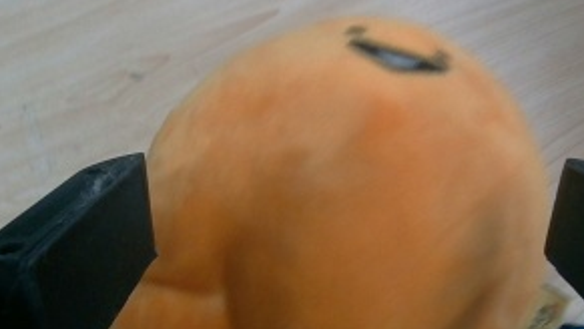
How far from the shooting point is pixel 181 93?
247 millimetres

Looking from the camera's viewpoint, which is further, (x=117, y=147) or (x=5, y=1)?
(x=5, y=1)

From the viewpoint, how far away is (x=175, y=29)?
0.894 feet

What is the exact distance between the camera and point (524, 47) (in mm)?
237

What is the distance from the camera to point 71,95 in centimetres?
25.6

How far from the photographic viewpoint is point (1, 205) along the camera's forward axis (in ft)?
0.737

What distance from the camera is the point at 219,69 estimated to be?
242 millimetres

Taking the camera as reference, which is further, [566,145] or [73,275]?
[566,145]

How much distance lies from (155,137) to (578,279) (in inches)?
7.52

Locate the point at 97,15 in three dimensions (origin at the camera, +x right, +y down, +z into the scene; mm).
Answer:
(-127, -98, 287)

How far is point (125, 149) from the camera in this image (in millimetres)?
233

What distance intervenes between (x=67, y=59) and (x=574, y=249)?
11.07 inches

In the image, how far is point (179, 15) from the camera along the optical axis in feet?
0.913

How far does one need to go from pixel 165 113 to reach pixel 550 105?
0.204 metres

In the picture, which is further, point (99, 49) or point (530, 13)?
point (99, 49)

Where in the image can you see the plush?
(336, 211)

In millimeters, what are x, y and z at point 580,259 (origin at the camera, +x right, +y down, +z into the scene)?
(54, 18, 79)

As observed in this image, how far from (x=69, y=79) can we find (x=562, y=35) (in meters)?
0.287
